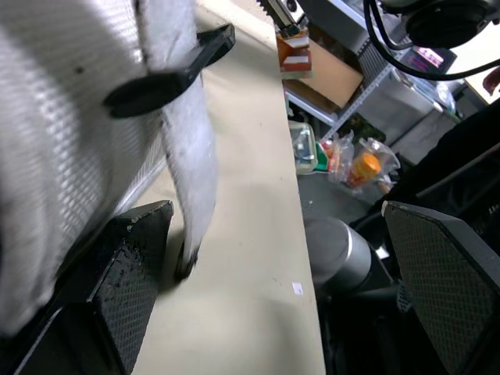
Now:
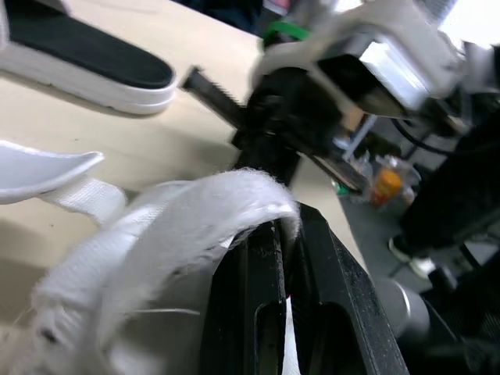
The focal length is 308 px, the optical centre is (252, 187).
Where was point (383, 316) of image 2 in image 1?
on the gripper
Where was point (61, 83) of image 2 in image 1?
out of view
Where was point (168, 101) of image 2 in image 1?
out of view
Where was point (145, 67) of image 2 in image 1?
out of view
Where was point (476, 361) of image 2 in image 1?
[407, 301]
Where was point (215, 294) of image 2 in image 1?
on the gripper
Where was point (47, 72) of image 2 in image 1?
out of view
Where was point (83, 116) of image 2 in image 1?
out of view
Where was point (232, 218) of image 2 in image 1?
moved
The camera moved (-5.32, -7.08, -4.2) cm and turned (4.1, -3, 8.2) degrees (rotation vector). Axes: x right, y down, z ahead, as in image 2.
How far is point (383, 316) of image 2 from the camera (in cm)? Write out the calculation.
Same point in image 1: it moves with the camera, so can't triangulate
Depth ≈ 6.0 cm
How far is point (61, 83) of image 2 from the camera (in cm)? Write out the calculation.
Same point in image 1: out of view, so can't triangulate
Depth ≈ 21.8 cm
